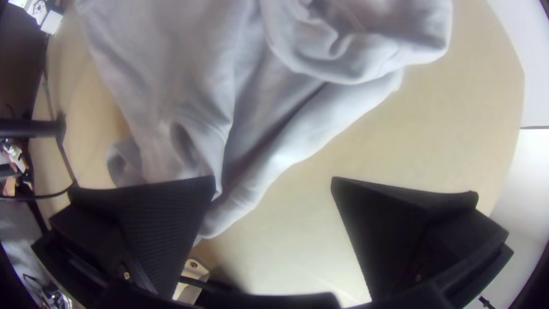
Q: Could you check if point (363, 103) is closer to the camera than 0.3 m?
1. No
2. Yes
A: 2
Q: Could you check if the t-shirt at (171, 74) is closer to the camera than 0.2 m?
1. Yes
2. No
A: 1
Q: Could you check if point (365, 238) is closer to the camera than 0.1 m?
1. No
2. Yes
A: 2
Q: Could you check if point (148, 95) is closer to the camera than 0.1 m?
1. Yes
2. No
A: 2
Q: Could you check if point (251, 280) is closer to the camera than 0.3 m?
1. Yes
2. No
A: 1
